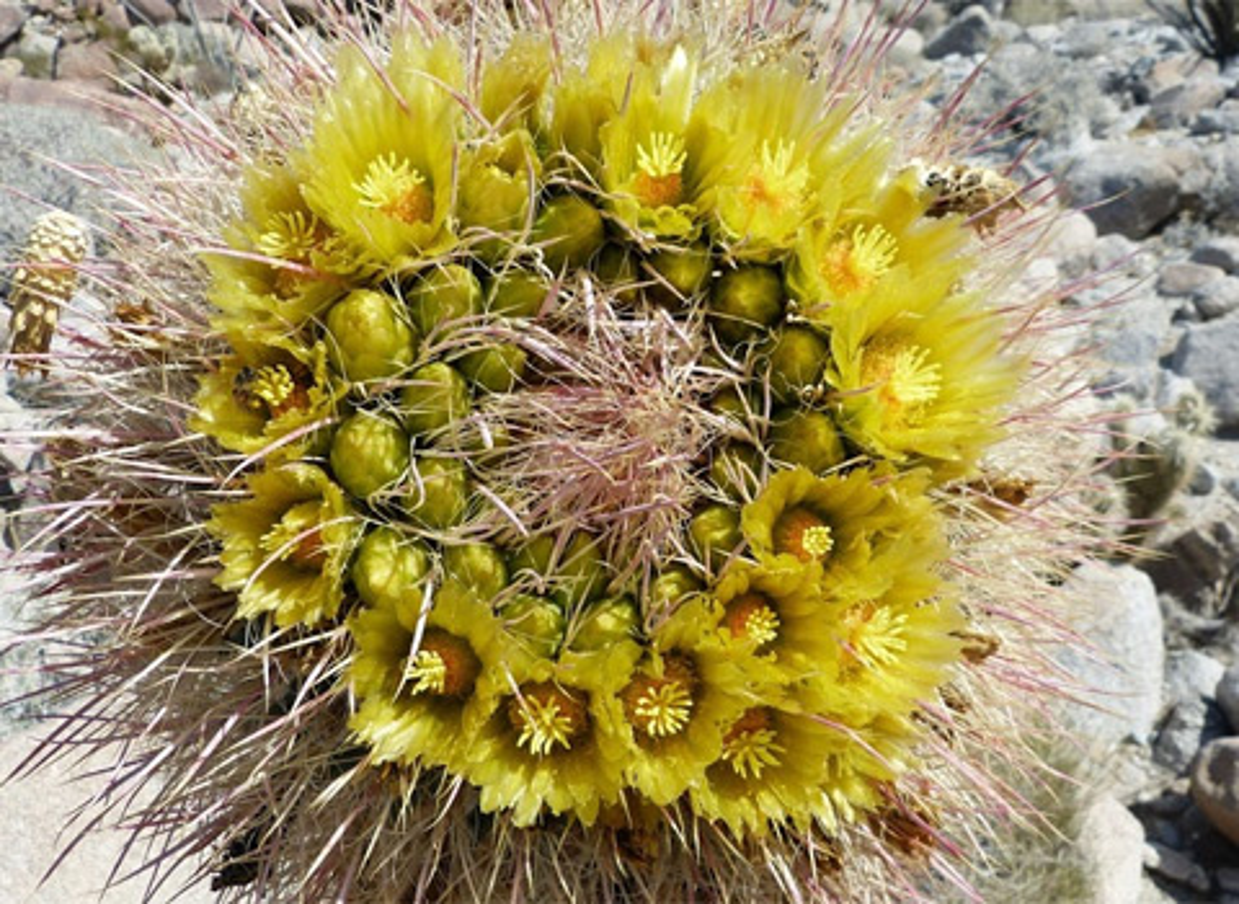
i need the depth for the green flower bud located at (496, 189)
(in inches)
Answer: 16.7 in
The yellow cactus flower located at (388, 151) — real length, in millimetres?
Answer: 58 mm
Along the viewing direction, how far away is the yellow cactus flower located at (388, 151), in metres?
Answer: 0.439 m
